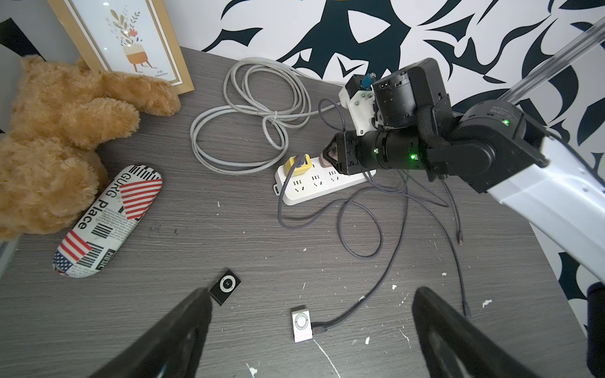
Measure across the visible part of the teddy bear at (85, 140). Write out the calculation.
Actual size ≈ 22.3 cm
Endpoints: (65, 227), (102, 71)
Size in the image = sqrt((102 - 65)^2 + (227 - 71)^2) = 160 px
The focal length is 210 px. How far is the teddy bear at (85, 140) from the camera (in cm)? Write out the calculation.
Distance = focal length * actual size / size in the image = 210 * 22.3 / 160 = 29.3 cm
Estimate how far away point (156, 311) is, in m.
0.296
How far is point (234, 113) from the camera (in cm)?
47.1
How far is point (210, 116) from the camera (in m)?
0.438
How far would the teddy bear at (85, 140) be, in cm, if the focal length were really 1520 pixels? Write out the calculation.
Distance = focal length * actual size / size in the image = 1520 * 22.3 / 160 = 211.8 cm
